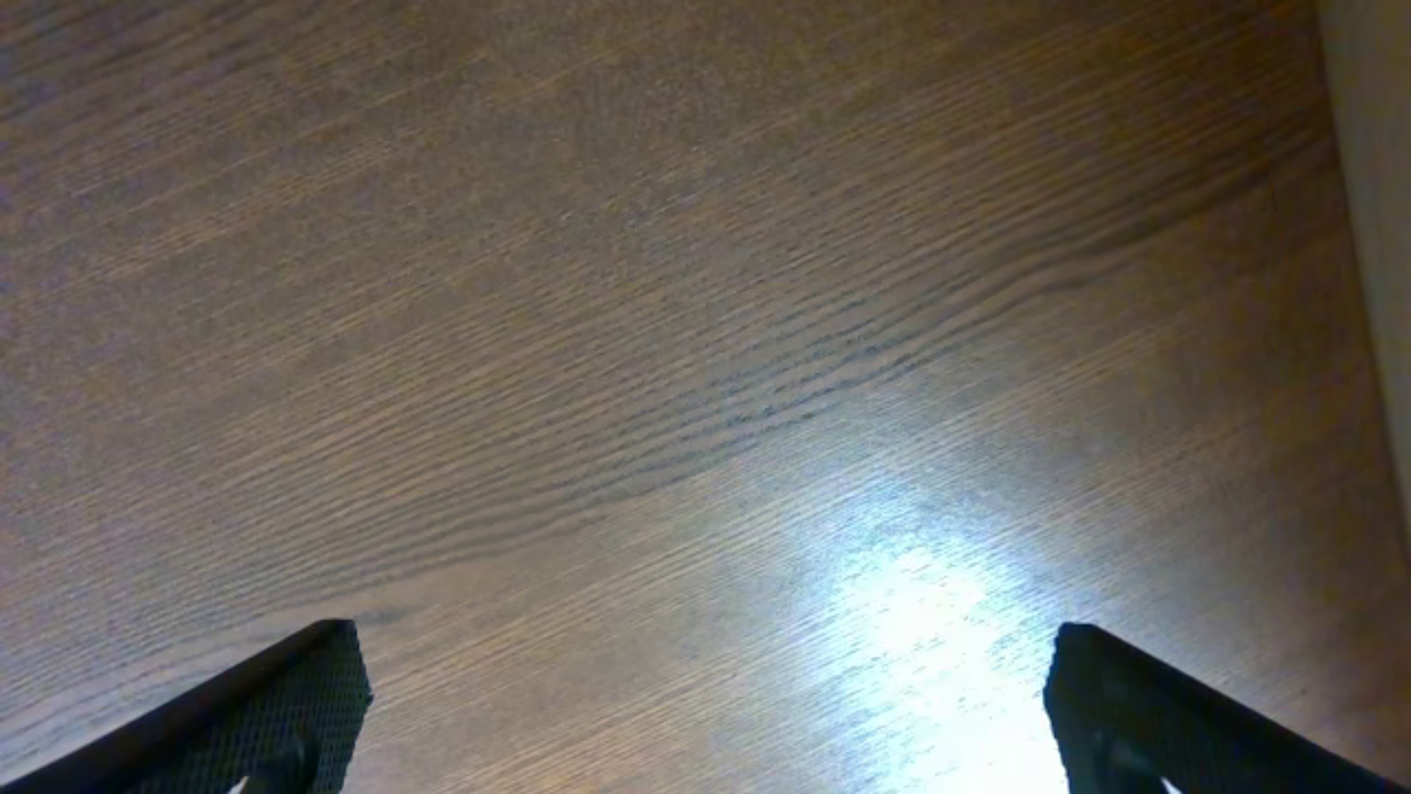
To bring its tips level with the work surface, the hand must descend 15 centimeters.
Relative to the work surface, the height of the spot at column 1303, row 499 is 0 centimeters.
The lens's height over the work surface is 23 centimeters.
